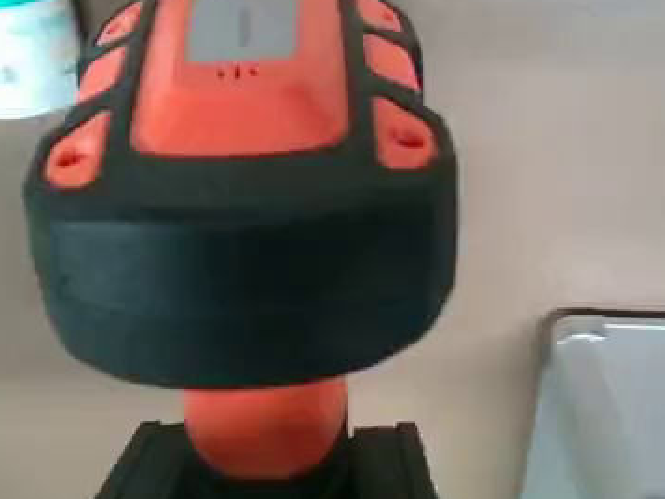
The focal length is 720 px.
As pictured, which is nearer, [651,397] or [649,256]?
[651,397]

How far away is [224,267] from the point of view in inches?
3.17

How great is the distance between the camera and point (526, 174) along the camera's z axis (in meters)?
0.300

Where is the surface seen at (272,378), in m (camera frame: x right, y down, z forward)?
(-0.007, 0.015, 0.087)

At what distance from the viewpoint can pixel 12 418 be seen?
1.322ft

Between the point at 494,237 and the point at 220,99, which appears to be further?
the point at 494,237

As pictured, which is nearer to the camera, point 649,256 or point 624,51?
point 624,51

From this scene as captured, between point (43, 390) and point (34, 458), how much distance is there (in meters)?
0.059

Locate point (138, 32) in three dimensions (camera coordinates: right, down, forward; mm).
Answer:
(-32, -36, 117)

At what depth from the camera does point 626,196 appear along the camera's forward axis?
11.87 inches

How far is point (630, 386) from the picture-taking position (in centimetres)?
29.0

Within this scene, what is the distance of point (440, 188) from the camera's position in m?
0.087

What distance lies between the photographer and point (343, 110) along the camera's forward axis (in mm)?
97

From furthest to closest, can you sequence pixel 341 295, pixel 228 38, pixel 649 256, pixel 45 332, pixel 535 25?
pixel 45 332, pixel 649 256, pixel 535 25, pixel 228 38, pixel 341 295

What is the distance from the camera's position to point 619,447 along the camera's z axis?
0.862ft

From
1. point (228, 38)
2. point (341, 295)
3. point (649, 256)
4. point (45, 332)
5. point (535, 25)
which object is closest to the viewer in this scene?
point (341, 295)

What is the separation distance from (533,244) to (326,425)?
222 mm

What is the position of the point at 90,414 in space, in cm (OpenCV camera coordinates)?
(-13.4, 9.1, 39.7)

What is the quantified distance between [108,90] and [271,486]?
0.067m

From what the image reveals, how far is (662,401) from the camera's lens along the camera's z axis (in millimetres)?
282

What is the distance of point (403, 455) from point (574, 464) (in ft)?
0.571

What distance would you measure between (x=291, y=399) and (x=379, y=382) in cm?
26.3
